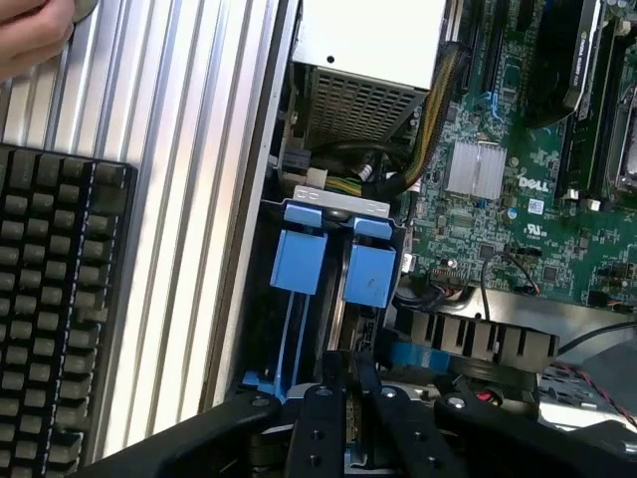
Is the black keyboard @ (50, 319) further away from the camera than the disk @ (371, 274)? Return JSON. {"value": true}
Find the distance between the point at (476, 331) and the camera. (Unit: millimetres) A rough figure will do. Return JSON. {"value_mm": 248}
How far is the disk @ (371, 274) located from the point at (175, 297)? (Unit: millimetres) A rough figure will do. Return JSON. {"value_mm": 213}
Is the point at (175, 297) or is the point at (456, 350) the farther one from the camera? Return JSON. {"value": "point at (175, 297)"}
What's the depth of the point at (127, 281) in this frame? (Unit: millimetres) A rough figure will do. Return JSON. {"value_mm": 332}
please estimate depth for the point at (126, 414)
(Unit: millimetres) A rough figure will do. Return JSON. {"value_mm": 330}
